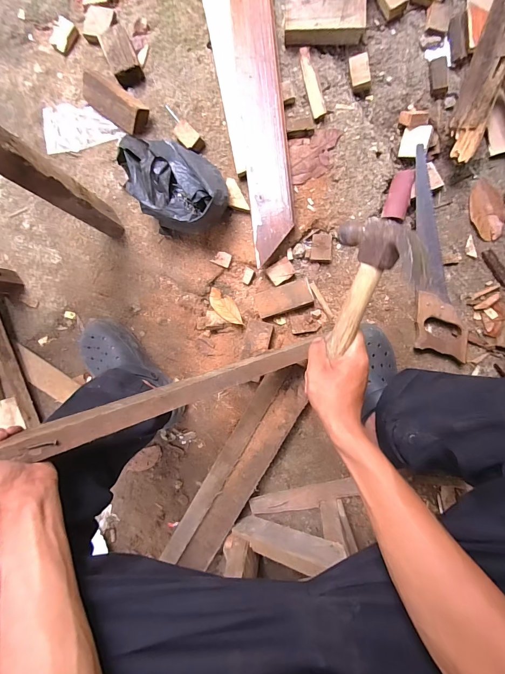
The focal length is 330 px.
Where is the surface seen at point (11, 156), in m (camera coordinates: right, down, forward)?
(-0.313, -0.233, 0.424)

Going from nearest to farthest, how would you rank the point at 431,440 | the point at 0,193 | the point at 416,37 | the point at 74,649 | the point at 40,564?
the point at 74,649 < the point at 40,564 < the point at 431,440 < the point at 416,37 < the point at 0,193

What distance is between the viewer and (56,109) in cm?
72.7

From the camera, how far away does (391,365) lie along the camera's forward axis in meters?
0.625

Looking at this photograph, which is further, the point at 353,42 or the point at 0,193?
the point at 0,193

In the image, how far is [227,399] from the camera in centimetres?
72.9

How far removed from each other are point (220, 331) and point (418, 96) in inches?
24.96

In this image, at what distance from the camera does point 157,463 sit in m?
0.773

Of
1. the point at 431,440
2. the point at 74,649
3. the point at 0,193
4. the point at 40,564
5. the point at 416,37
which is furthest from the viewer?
the point at 0,193

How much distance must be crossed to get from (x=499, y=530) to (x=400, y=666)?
6.08 inches

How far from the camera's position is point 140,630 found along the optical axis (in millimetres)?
321

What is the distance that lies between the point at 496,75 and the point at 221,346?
0.710m

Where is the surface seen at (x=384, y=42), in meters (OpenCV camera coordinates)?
(0.267, -0.595, 0.661)

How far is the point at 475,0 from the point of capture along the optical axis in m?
0.627

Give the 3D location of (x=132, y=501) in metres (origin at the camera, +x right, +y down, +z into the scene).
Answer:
(-0.285, 0.392, 0.778)

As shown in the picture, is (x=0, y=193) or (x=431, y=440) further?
(x=0, y=193)

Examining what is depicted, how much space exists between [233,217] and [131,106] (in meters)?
0.298

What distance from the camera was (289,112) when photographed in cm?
67.9

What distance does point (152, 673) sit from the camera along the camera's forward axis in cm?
31.0

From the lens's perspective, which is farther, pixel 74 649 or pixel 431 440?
pixel 431 440

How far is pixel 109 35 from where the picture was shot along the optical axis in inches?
26.57

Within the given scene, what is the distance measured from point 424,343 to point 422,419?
0.668ft

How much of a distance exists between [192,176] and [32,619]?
67.9 cm
